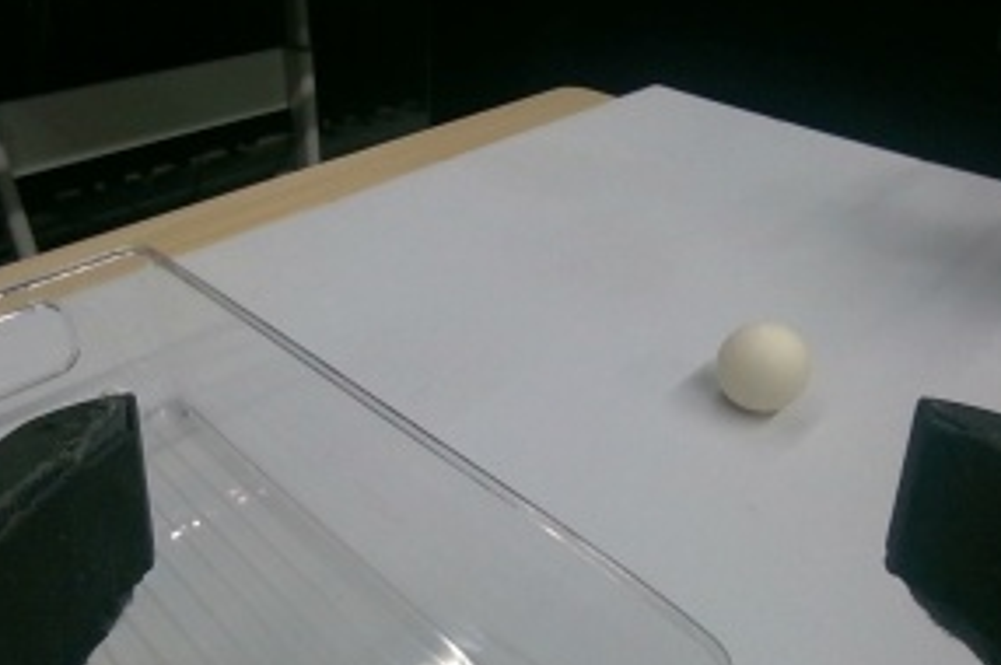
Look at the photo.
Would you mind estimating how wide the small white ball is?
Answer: 3.9 centimeters wide.
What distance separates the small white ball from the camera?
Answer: Looks like 32.6 centimeters.
